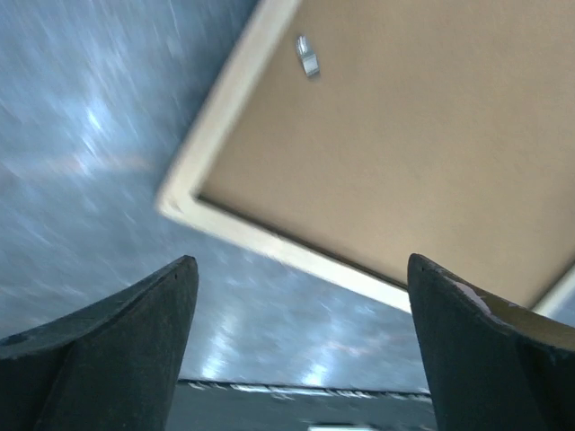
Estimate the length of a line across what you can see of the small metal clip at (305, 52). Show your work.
Physical size ~ 2.2 cm
Edges: (299, 36), (315, 76)
Size in pixels = sqrt((315 - 299)**2 + (76 - 36)**2) = 43 px
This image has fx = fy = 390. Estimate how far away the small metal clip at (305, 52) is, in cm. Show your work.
Distance = focal length * physical size / size in pixels = 390 * 2.2 / 43 = 20.0 cm
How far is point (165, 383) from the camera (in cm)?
11.6
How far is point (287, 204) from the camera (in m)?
0.250
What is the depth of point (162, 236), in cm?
24.0
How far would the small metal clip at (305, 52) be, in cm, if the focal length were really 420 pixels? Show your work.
Distance = focal length * physical size / size in pixels = 420 * 2.2 / 43 = 21.5 cm
